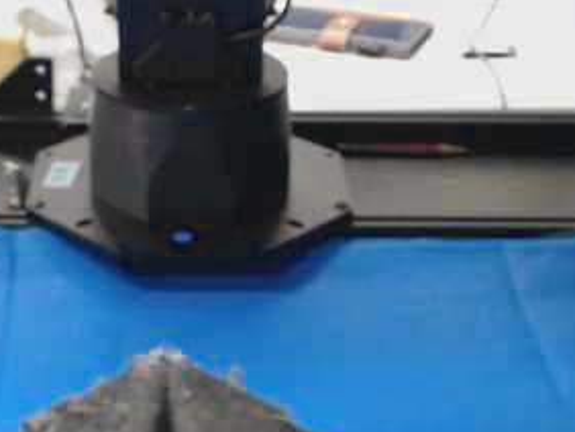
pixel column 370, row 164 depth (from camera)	900 millimetres.
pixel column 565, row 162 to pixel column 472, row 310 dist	223 millimetres.
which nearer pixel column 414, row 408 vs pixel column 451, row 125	Pixel column 414, row 408.
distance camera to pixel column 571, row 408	654 millimetres.
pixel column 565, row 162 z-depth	920 millimetres.
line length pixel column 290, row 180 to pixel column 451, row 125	152 millimetres.
